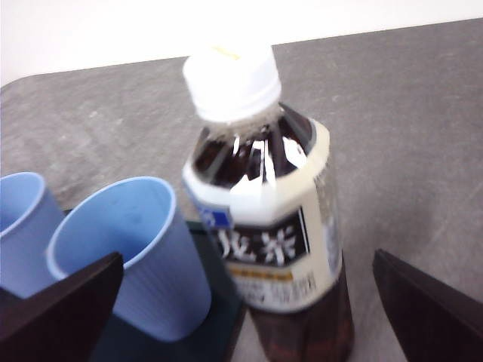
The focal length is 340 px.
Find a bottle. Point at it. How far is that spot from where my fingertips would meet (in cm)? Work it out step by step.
Where the fingertips would meet: at (250, 261), depth ≈ 12.3 cm
Bottle: at (259, 179), depth ≈ 10.7 cm
Ahead = object depth - fingertip depth = 10.7 - 12.3 = -1.6 cm
Right of the fingertips ≈ 0.3 cm
Down from the fingertips ≈ -3.0 cm
Straight-line distance = √(ahead² + right² + down²) = √((-1.6)² + 0.3² + (-3.0)²) = 3.4 cm
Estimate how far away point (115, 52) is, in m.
0.729
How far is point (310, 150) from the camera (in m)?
0.110
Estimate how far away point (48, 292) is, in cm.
9.1
